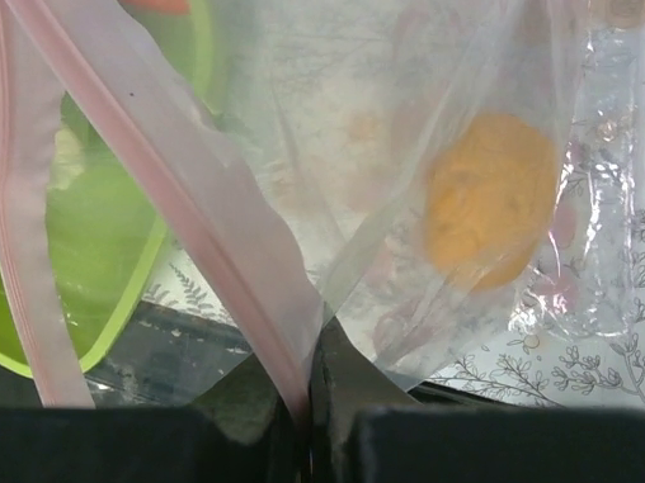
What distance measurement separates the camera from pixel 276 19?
335 mm

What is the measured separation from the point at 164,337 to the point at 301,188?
157 mm

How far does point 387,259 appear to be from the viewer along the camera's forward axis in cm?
33.4

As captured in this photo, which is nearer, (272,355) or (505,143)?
(272,355)

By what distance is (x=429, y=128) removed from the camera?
32.6cm

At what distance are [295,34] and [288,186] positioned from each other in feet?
0.306

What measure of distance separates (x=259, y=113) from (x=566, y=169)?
7.36 inches

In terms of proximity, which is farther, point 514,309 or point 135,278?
point 514,309

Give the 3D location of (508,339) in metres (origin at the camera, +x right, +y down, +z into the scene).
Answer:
(0.115, 0.061, 0.343)

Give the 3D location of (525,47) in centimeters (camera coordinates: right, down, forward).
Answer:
(11.1, -10.7, 30.3)

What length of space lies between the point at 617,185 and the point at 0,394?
48.7cm

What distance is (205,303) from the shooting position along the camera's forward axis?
0.391m

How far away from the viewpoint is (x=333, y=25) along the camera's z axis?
327 millimetres

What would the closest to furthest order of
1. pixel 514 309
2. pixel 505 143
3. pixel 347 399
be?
1. pixel 347 399
2. pixel 505 143
3. pixel 514 309

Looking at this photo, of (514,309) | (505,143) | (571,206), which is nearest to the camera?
(505,143)

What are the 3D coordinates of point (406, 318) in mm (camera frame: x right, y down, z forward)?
(52, 48, 344)

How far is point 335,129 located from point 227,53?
8.5 centimetres

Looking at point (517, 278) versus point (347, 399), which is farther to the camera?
point (517, 278)

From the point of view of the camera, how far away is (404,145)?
332 millimetres

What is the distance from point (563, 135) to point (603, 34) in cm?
5.5

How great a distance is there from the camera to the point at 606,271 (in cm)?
32.0

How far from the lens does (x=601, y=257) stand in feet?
1.046

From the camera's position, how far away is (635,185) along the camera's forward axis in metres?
0.306
